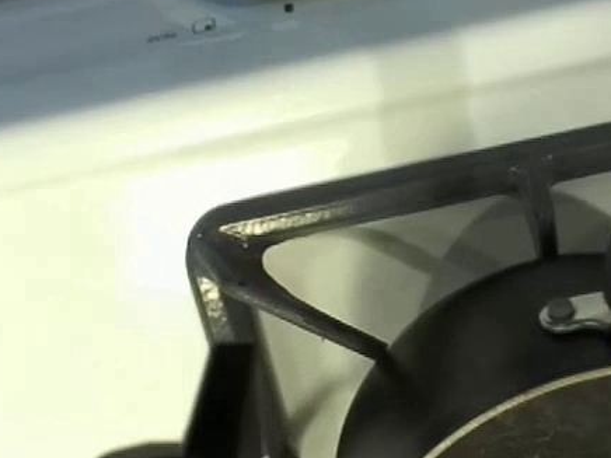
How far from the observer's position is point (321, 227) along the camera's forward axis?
1.276ft

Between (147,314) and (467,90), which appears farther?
(147,314)

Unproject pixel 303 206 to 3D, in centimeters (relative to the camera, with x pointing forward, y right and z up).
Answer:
(38.5, -0.1, 0.8)

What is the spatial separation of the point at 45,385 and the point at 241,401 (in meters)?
0.301

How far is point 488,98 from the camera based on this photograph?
37.4 cm

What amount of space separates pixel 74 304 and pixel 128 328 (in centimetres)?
2.3

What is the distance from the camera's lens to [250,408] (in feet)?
0.453

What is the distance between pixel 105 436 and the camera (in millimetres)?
432

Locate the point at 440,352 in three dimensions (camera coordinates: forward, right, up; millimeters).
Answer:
(333, 44, -40)

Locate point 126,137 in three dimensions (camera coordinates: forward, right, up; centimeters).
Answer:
(37.2, -6.4, 3.3)

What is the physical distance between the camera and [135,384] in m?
0.421

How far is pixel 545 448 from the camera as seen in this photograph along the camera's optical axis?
0.394m

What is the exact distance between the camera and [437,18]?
370 mm

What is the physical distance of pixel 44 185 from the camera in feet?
1.243

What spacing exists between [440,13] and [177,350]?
168 mm

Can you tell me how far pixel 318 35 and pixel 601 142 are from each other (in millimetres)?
112

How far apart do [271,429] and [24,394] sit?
0.102 metres

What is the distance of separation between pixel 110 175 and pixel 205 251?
44 mm

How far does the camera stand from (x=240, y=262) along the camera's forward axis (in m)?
0.386
